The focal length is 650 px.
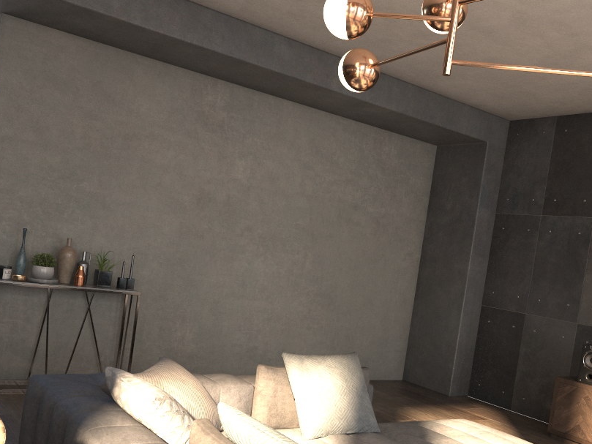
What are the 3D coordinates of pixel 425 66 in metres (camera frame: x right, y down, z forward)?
(1.12, -1.33, 5.67)

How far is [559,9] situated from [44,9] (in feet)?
11.4

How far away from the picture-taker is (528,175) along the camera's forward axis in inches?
266

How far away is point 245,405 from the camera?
11.3 feet

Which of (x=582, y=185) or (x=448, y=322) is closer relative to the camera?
(x=582, y=185)

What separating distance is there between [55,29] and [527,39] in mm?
3540

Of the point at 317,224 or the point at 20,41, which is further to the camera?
the point at 317,224

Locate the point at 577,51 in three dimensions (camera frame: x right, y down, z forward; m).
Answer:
(2.05, -1.24, 4.78)

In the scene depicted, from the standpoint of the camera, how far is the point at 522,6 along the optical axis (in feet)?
13.7

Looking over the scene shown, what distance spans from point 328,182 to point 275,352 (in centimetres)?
182

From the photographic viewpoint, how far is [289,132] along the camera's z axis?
6.40 metres

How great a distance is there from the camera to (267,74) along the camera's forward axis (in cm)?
557

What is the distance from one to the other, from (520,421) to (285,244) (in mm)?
2865

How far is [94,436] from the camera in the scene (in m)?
2.29

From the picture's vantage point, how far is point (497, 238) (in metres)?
6.96

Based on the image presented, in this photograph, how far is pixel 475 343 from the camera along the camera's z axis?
6971mm

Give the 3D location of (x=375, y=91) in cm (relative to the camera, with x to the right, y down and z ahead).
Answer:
(73, -119, 602)

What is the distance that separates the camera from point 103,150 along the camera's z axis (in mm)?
5415

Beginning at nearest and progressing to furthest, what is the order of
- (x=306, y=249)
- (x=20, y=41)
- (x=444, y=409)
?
(x=20, y=41), (x=444, y=409), (x=306, y=249)

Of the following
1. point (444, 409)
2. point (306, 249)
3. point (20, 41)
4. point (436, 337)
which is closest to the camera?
point (20, 41)

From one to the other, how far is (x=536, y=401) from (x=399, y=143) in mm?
3089

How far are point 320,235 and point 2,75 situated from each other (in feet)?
10.4

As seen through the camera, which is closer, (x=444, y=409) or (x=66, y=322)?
(x=66, y=322)
